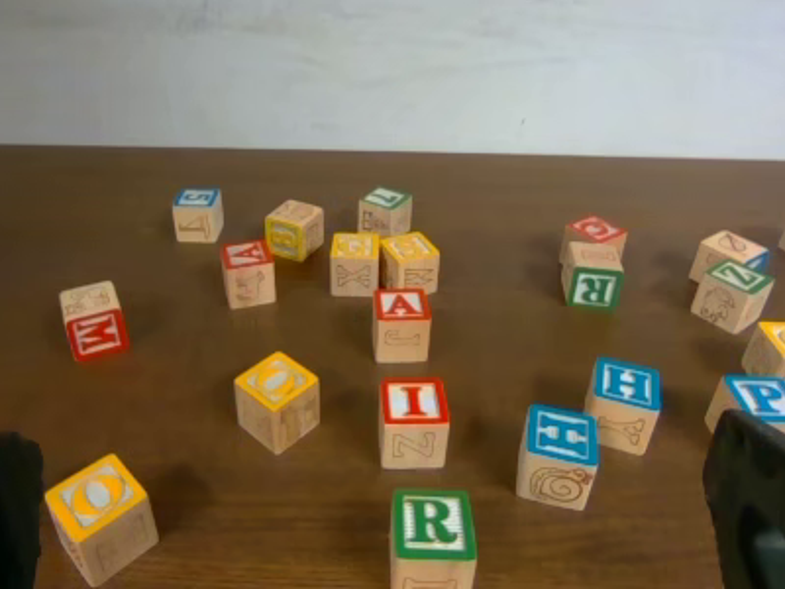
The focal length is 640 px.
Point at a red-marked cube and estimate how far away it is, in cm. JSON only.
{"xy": [99, 336], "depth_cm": 36.0}
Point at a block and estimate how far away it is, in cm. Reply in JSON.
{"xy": [99, 501], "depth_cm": 24.9}
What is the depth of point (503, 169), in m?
0.594
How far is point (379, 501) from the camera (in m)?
0.286
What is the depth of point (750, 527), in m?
0.079
